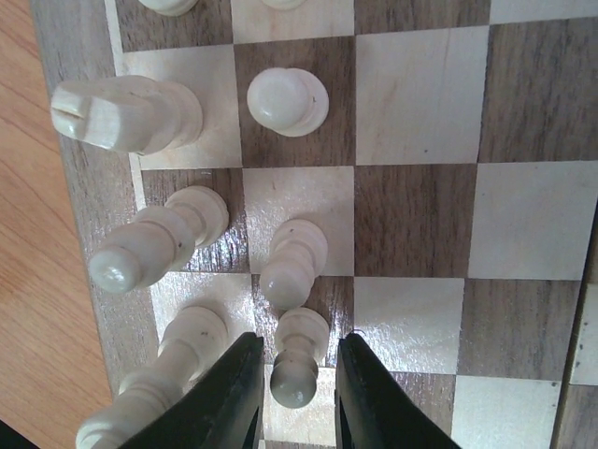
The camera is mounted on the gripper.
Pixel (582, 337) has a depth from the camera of 4 inches.
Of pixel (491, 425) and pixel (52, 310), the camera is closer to pixel (491, 425).
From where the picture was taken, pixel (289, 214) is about 4 inches away.
